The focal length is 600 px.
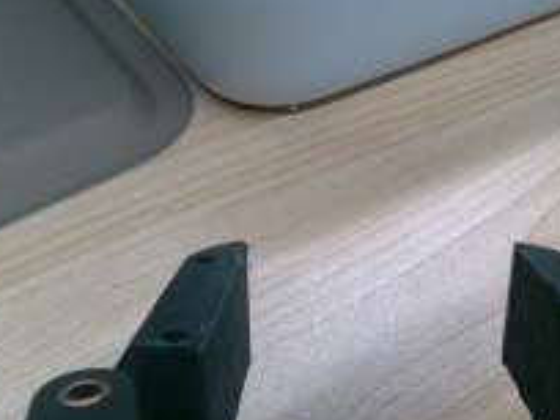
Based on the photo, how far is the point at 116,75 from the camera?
0.187 metres

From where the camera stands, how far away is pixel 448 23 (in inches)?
7.27

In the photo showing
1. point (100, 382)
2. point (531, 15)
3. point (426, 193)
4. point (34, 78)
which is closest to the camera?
point (100, 382)

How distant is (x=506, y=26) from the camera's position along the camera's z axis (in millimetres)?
202

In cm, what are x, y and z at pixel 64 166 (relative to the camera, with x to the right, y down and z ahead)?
(-5.7, -1.1, 16.3)

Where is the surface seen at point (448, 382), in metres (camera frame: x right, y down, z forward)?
(0.036, 0.037, 0.123)

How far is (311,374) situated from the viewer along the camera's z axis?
124 millimetres

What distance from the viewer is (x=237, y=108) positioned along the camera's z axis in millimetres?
180

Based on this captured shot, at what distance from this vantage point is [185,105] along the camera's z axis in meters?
0.180

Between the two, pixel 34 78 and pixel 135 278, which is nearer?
pixel 135 278

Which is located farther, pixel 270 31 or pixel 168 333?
pixel 270 31

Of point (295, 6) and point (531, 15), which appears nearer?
point (295, 6)

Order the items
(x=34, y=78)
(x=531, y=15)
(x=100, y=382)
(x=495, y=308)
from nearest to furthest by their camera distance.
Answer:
(x=100, y=382), (x=495, y=308), (x=34, y=78), (x=531, y=15)

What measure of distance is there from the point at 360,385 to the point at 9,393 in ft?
0.235

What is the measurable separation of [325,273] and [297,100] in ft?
0.187

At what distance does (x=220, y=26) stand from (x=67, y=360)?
8.9 cm

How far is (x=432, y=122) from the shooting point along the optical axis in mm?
178

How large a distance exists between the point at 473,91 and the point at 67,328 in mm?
136

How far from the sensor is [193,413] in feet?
0.234

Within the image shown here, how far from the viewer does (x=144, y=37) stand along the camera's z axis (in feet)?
0.656

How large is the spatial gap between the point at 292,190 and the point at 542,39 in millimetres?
114

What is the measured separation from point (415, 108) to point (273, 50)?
0.163 feet

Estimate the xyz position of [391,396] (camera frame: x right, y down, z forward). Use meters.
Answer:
(0.023, 0.039, 0.121)
